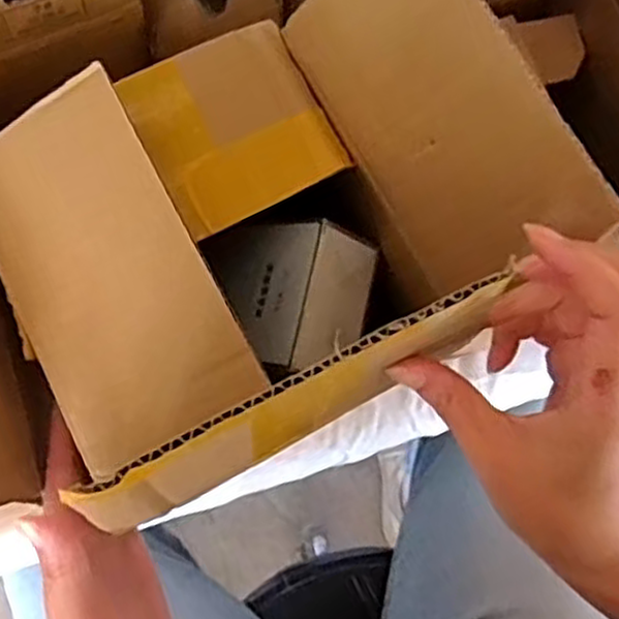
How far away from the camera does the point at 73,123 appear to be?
1.050 feet

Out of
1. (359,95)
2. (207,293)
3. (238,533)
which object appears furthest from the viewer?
(238,533)

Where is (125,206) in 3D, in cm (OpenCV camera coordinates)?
(-8.0, -4.5, 31.6)

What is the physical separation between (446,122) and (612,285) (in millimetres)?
102

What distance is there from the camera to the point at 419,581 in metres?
0.625

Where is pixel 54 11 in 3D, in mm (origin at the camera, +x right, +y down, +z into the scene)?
(-144, -168, 401)

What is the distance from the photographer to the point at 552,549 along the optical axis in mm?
324

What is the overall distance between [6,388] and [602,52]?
410mm

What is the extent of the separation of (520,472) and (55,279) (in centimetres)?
21.2

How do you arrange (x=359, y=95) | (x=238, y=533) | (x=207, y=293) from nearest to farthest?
(x=207, y=293) → (x=359, y=95) → (x=238, y=533)

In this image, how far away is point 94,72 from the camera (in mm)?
314

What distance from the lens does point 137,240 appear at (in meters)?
0.314

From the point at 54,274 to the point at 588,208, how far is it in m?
0.229

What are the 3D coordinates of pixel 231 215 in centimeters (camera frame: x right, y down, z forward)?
(-3.8, -4.5, 35.7)

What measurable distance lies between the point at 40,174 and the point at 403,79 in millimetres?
170

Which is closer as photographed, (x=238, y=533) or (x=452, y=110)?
(x=452, y=110)

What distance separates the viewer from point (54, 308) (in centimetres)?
33.0

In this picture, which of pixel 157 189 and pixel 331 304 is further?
pixel 331 304

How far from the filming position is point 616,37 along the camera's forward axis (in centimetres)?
46.7

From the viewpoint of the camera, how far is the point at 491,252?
1.115 feet

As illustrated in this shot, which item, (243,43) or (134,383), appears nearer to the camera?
(134,383)

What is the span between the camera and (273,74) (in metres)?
0.370

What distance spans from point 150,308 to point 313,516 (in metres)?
0.879
